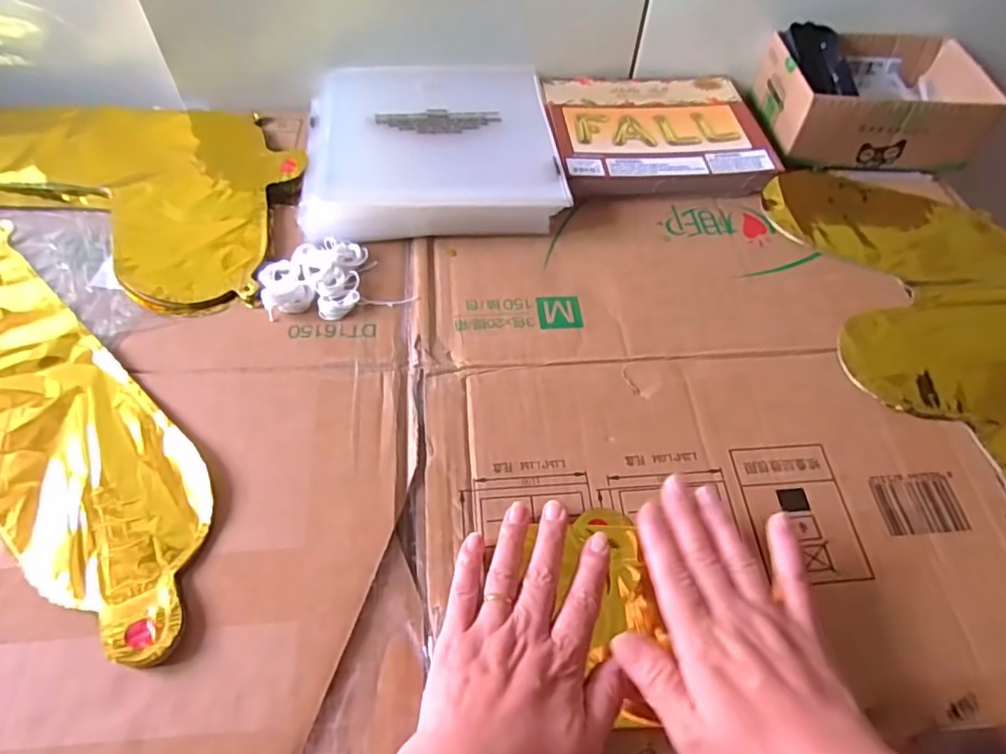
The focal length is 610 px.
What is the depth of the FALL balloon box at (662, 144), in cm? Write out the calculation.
Edges: (557, 149), (773, 146)
Actual size ~ 21.3 cm
Apparent size = sqrt((773 - 557)**2 + (149 - 146)**2) = 216 px
Depth = focal length * actual size / apparent size = 610 * 21.3 / 216 = 60.2 cm
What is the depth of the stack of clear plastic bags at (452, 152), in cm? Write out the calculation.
Edges: (297, 204), (572, 196)
Actual size ~ 25.5 cm
Apparent size = sqrt((572 - 297)**2 + (204 - 196)**2) = 275 px
Depth = focal length * actual size / apparent size = 610 * 25.5 / 275 = 56.6 cm
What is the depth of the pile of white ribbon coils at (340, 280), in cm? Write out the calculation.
Edges: (256, 277), (414, 298)
Actual size ~ 12.4 cm
Apparent size = sqrt((414 - 256)**2 + (298 - 277)**2) = 159 px
Depth = focal length * actual size / apparent size = 610 * 12.4 / 159 = 47.6 cm
